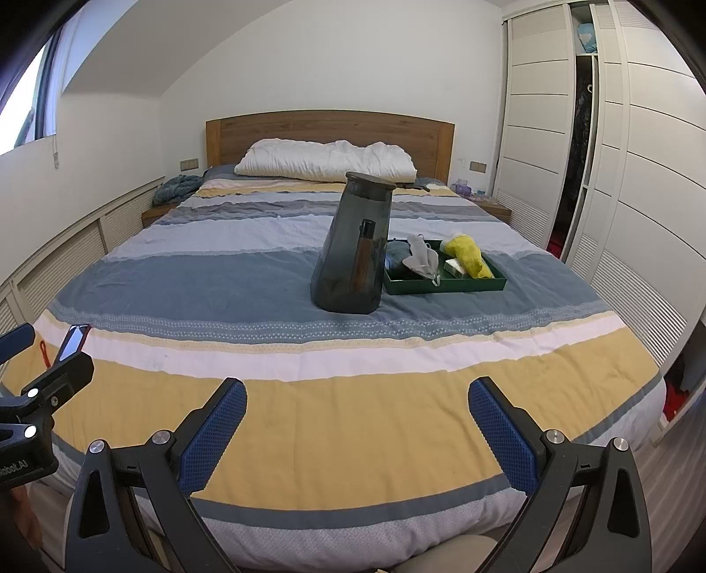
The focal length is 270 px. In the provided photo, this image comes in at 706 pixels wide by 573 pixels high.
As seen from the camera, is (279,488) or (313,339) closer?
(279,488)

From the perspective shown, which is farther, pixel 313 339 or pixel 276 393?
pixel 313 339

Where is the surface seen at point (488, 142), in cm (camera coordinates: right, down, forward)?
(112.3, -125.8, 174.0)

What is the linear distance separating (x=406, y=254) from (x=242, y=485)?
1.836 ft

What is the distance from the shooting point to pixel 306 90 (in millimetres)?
1460

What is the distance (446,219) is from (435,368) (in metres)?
0.822

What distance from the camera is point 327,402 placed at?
1.142 ft

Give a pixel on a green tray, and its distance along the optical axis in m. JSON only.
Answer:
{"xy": [446, 287], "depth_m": 0.581}

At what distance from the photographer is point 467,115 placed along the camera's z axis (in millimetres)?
1614

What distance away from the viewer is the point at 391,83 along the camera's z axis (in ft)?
4.803

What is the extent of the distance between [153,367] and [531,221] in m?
2.140

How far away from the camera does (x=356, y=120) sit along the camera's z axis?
62.80 inches

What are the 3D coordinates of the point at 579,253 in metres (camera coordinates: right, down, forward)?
(1.430, -0.268, 1.227)

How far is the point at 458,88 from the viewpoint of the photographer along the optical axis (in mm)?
1483

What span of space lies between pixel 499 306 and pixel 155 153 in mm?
2284

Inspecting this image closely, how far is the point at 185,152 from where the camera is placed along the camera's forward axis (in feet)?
5.165

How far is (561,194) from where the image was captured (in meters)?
1.269

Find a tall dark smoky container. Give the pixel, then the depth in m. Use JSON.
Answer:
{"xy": [353, 247], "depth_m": 0.454}

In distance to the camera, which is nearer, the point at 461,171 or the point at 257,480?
the point at 257,480
